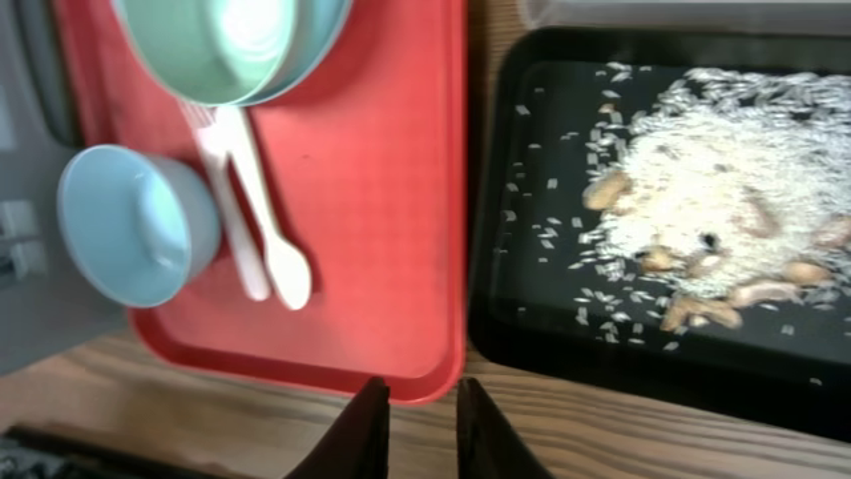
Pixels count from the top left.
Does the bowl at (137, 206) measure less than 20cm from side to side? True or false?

true

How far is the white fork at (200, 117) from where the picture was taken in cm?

31.3cm

